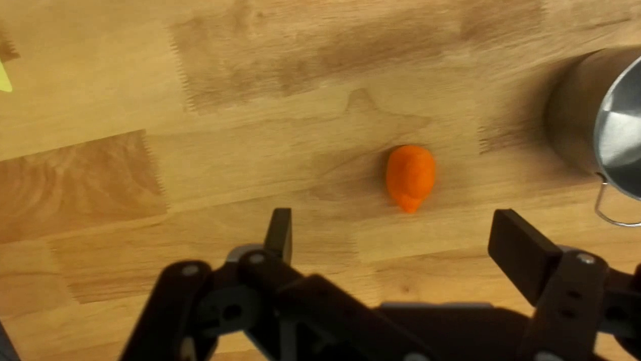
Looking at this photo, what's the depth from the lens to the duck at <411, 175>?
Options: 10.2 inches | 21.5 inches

10.2 inches

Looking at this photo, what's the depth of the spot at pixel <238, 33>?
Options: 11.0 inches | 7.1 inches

11.0 inches

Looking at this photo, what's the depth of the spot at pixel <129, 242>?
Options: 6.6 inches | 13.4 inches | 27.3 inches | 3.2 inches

13.4 inches

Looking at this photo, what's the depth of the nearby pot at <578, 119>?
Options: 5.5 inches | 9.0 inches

9.0 inches

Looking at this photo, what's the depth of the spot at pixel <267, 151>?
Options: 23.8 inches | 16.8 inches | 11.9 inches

11.9 inches

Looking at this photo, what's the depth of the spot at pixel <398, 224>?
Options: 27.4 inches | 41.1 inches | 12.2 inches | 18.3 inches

12.2 inches

